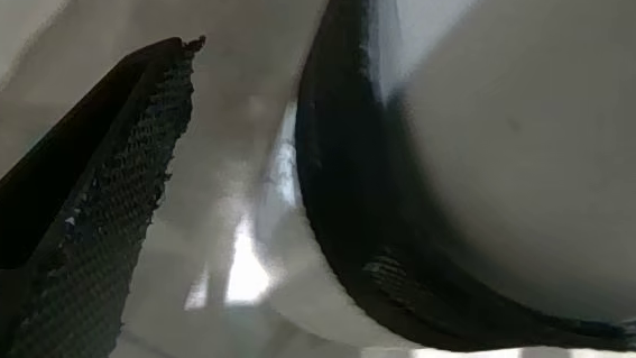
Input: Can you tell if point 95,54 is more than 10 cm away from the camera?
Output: yep
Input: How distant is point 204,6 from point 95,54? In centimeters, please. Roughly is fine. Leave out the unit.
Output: 4
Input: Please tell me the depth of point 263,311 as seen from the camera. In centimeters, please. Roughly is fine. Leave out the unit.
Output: 25
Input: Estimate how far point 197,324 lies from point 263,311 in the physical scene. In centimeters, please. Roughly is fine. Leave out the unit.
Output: 2
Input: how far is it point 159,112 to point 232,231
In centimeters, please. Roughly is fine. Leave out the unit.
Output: 15
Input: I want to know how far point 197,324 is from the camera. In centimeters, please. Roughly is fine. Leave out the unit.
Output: 24
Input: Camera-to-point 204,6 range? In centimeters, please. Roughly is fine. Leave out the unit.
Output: 26
